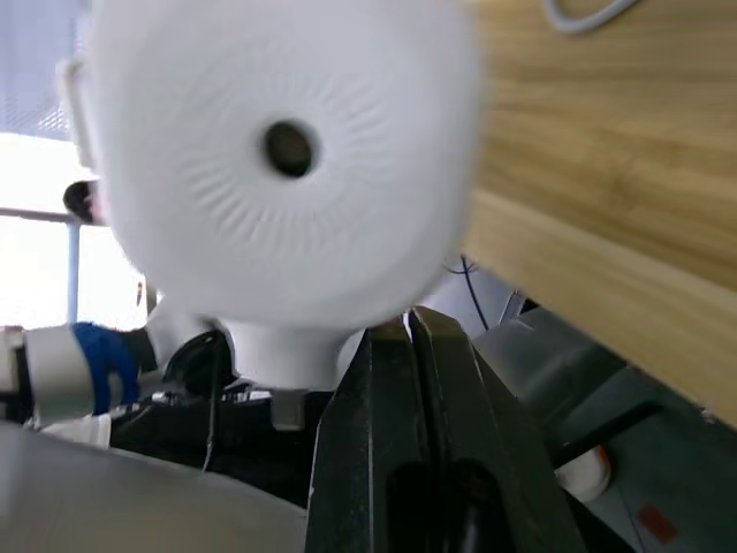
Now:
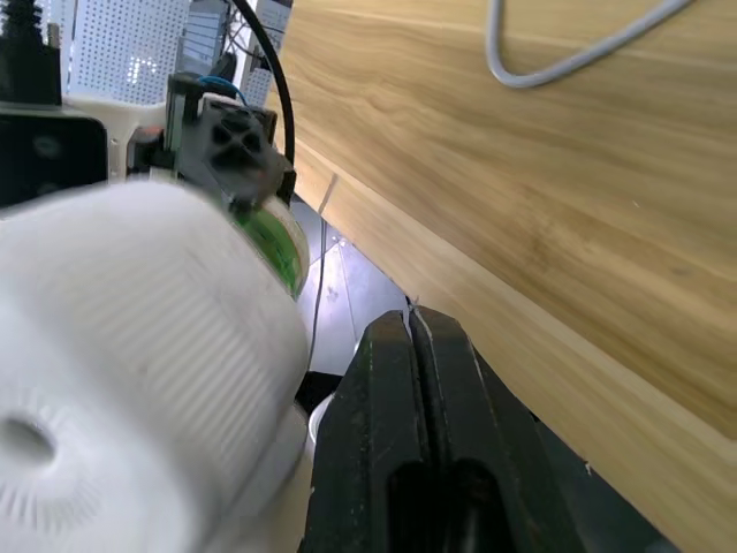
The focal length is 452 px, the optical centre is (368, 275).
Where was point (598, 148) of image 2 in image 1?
[676, 69]
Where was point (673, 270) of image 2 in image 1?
out of view
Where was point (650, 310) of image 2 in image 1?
out of view
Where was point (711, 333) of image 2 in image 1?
out of view
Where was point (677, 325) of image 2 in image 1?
out of view
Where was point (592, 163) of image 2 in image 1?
[671, 86]
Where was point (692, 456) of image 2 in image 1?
out of view
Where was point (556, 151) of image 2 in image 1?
[629, 85]
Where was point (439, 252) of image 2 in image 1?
[512, 216]
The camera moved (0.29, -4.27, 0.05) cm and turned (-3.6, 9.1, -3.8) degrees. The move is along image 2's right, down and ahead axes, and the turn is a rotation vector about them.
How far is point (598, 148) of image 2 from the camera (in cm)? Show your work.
Match in image 1: (676, 69)
Lens distortion: small
Corrected for the turn = (676, 69) rotated by (3.6, -9.1, 3.8) degrees = (600, 72)
Shift in y = 72 - 148 = -76 px
Pixels from centre = 72 - 275 = -203 px
Depth = (focal length * move down - pixels from centre * move ahead) / shift = (452 * (-4.27) - (-203) * 0.05) / (-76) = (-1930.04 - (-10.15)) / (-76) = -1919.89 / (-76) = 25.3 cm
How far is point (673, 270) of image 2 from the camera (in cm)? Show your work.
Match in image 1: out of view, so can't triangulate
Depth ≈ 21.5 cm
